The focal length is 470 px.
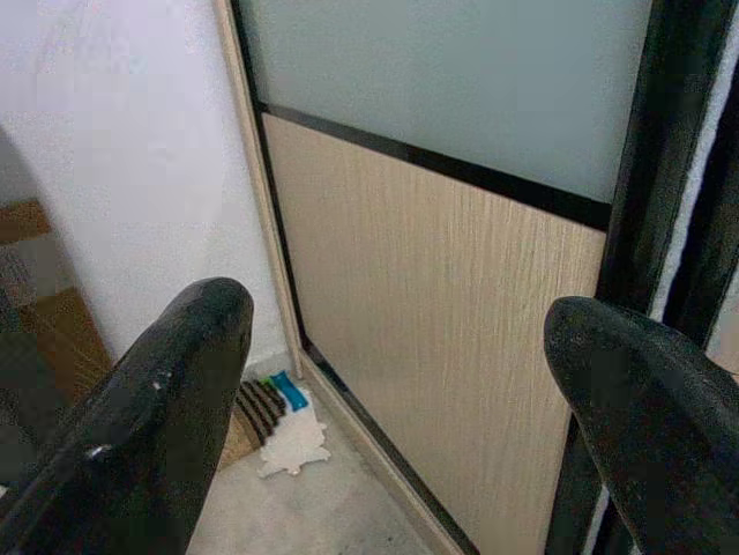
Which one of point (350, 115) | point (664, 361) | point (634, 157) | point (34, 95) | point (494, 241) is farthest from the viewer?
point (34, 95)

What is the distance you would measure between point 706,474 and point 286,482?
1003 mm

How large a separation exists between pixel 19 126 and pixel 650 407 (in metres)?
0.981

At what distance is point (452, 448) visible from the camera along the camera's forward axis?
2.136 feet

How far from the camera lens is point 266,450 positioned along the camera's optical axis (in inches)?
40.09

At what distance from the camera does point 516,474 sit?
0.530 m

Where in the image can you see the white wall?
[117,174]

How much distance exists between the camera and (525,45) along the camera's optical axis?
13.63 inches

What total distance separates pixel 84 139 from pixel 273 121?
0.331 m

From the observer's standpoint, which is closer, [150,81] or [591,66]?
[591,66]

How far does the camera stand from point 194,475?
0.242 ft

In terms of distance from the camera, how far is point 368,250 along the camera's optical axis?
26.52 inches

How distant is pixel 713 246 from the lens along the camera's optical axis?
0.293 meters

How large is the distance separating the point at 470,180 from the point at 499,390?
8.87 inches

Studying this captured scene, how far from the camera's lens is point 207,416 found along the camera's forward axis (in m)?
0.076

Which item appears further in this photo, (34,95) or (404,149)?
(34,95)

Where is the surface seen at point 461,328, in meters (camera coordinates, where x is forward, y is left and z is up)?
(0.533, -0.098, -0.058)

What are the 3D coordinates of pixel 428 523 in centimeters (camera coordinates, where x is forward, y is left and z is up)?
(78.5, -9.1, -41.1)
